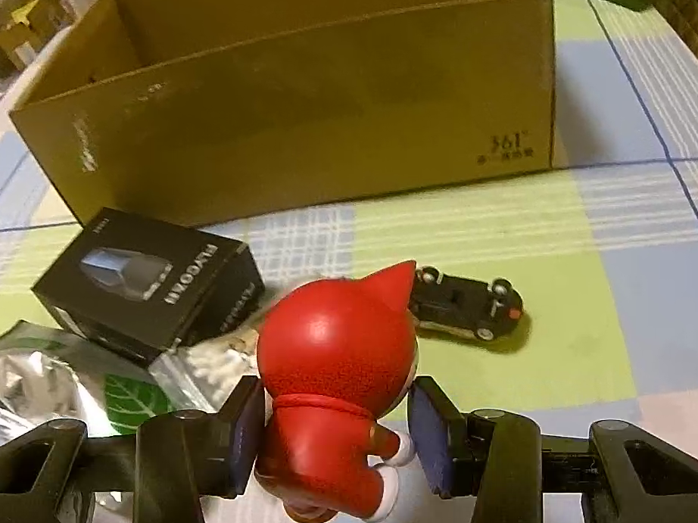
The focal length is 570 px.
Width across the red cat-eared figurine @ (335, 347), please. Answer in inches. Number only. 1.3
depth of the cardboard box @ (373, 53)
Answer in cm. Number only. 29.1
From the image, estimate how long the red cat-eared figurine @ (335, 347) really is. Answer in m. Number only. 0.056
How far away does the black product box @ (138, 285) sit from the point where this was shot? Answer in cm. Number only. 30.2
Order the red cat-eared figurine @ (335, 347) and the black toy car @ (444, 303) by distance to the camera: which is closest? red cat-eared figurine
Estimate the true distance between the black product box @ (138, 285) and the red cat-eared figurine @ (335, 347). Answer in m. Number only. 0.206
